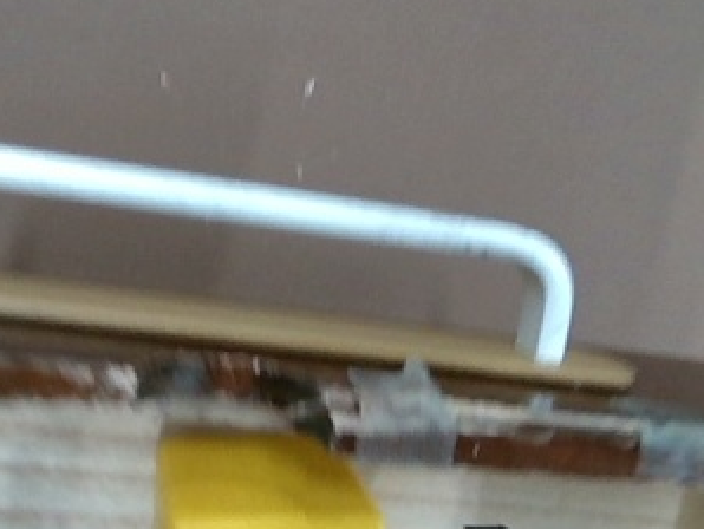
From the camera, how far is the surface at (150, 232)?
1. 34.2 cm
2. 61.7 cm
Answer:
1
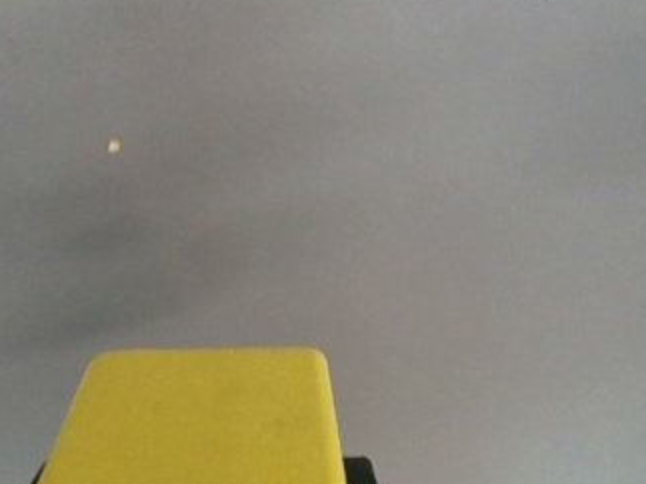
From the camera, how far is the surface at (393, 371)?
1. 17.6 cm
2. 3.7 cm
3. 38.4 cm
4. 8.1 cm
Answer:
3
